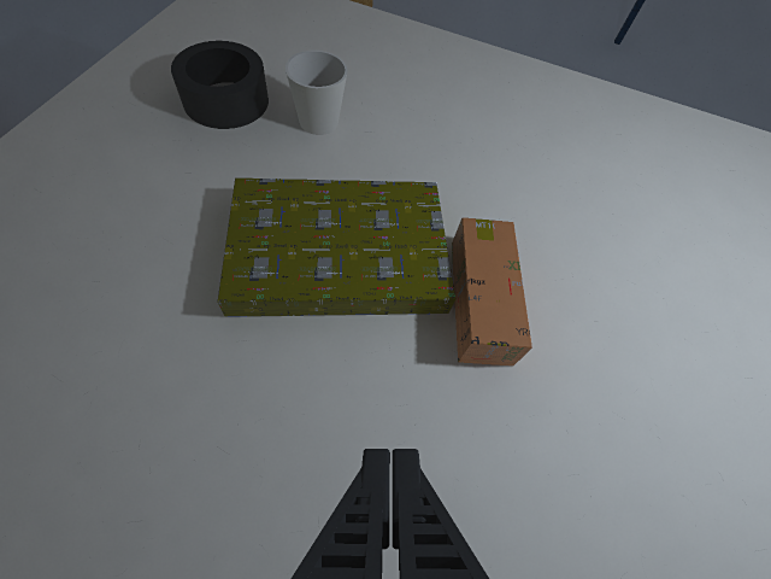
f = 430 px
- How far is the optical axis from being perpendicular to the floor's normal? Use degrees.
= 60
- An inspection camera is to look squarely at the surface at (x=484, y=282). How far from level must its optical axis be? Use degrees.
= 90
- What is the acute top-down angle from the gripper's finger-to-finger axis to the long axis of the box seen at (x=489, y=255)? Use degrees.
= 89
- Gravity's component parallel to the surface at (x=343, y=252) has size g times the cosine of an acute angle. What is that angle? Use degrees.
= 90
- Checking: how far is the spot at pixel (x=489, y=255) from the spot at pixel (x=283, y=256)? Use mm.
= 204
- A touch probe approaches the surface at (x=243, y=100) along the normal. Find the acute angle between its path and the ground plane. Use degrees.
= 0
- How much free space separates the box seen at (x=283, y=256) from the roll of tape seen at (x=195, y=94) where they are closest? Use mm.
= 116
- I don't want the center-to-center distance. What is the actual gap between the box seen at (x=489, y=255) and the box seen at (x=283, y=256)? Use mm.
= 7
